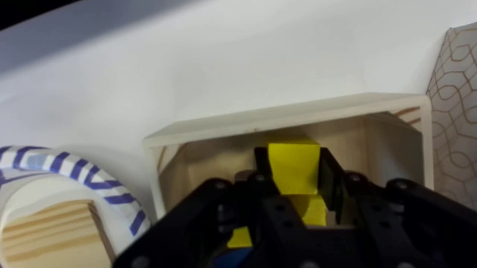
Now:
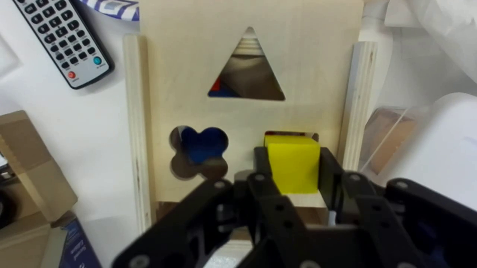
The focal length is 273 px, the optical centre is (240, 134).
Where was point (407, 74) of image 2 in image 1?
out of view
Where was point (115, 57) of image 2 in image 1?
out of view
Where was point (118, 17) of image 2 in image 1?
out of view
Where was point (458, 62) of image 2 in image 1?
out of view
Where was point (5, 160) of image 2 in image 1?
out of view
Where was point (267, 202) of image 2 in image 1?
on the gripper
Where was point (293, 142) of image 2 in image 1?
moved
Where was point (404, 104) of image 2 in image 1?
out of view
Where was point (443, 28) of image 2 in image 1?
out of view
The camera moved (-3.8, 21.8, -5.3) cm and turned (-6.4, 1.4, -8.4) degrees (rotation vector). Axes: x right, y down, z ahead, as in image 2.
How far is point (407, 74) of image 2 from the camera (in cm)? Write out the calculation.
Same point in image 1: out of view, so can't triangulate
Depth by eye ≈ 28.8 cm
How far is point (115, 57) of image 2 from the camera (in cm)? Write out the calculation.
Same point in image 1: out of view, so can't triangulate
Depth by eye ≈ 28.3 cm
